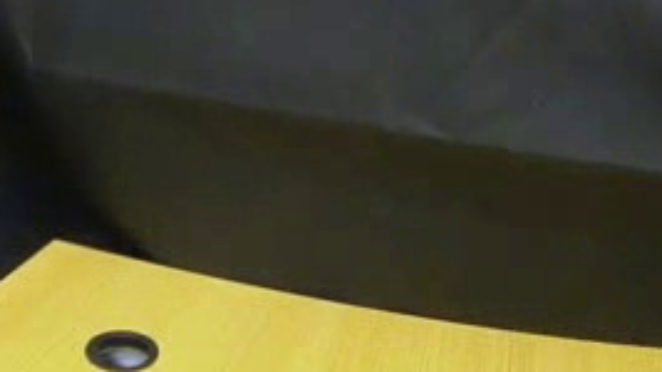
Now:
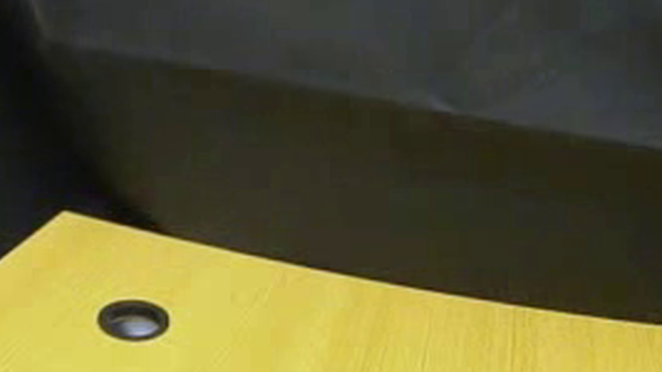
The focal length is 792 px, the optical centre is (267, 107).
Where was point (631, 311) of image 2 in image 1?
[630, 333]
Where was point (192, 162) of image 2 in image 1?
[182, 189]
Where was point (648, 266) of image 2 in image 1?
[647, 288]
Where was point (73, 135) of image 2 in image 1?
[62, 163]
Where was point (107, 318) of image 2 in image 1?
[97, 349]
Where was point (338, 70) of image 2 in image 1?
[327, 95]
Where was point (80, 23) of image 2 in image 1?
[67, 49]
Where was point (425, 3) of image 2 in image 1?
[414, 26]
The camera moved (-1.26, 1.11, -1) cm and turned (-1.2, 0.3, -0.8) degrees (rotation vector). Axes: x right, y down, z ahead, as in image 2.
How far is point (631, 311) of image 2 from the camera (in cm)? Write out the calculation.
Match in image 1: (630, 333)
Lens distortion: too large to triangulate
Depth ≈ 66.3 cm
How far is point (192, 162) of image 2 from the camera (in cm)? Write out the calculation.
Match in image 1: (182, 189)
Lens distortion: too large to triangulate
Depth ≈ 71.1 cm
